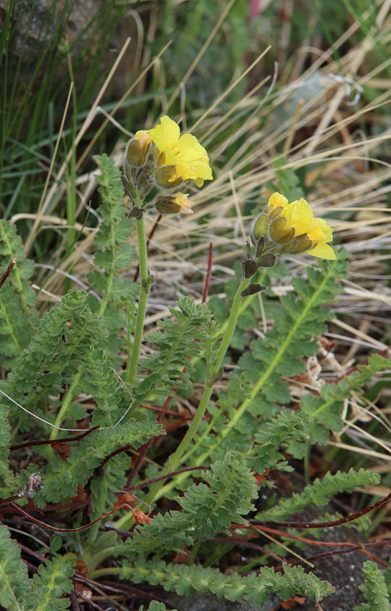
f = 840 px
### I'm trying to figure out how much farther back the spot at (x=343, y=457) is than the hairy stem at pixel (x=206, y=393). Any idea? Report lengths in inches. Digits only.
4.1

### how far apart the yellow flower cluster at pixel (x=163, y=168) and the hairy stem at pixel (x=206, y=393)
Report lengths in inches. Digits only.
3.1

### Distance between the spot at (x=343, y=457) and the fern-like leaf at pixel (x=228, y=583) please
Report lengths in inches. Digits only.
4.9

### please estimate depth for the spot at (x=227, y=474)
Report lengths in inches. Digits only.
10.4

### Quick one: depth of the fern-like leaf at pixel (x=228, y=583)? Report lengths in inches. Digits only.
11.4

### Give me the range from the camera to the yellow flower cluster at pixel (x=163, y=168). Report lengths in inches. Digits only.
10.8

